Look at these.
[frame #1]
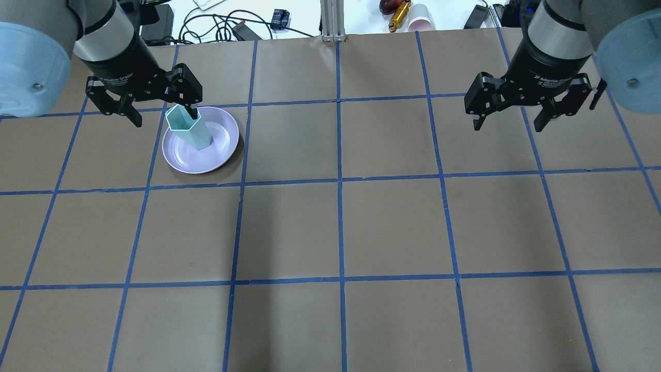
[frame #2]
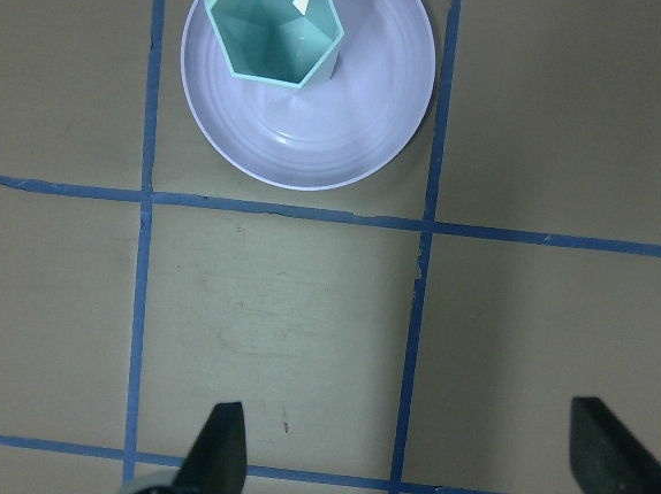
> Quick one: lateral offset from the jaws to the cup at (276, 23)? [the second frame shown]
Left 8.3 cm
